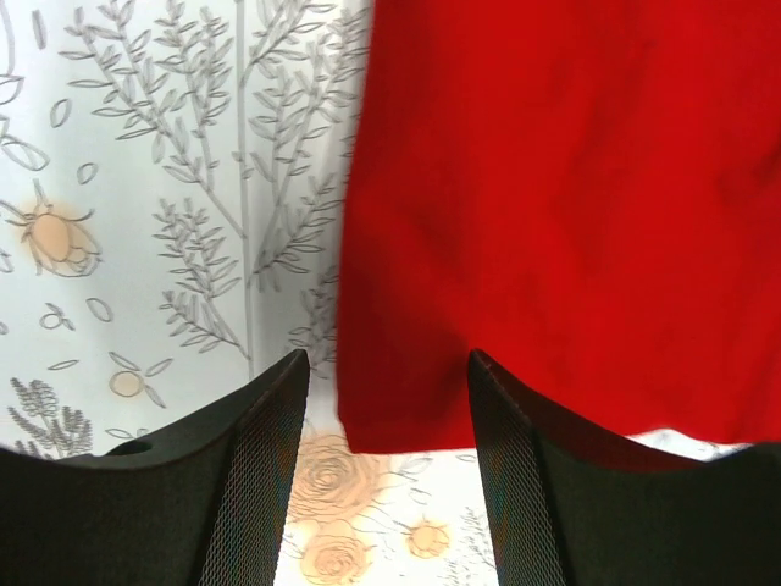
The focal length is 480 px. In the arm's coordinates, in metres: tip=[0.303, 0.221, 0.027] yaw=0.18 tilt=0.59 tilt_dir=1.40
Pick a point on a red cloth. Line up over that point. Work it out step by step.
Red cloth: at (565, 189)
Where the gripper would land: (380, 348)
Error right in the picture ≈ 0.058 m
Error up in the picture ≈ 0.049 m
Picture right, in the arm's axes = (cos(yaw), sin(yaw)) = (cos(0.18), sin(0.18)) = (0.984, 0.179)
Picture up, in the arm's axes = (-sin(yaw), cos(yaw)) = (-0.179, 0.984)
Move = error right × picture right + error up × picture up = 0.058 × (0.984, 0.179) + 0.049 × (-0.179, 0.984) = (0.048, 0.059) m
Goal = tip + move = (0.303, 0.221) + (0.048, 0.059) = (0.351, 0.280) m
Distance to move = √(0.048² + 0.059²) = 0.076 m
Lined up to begin with (within 0.02 m)? 0.076 ≥ 0.02, so no
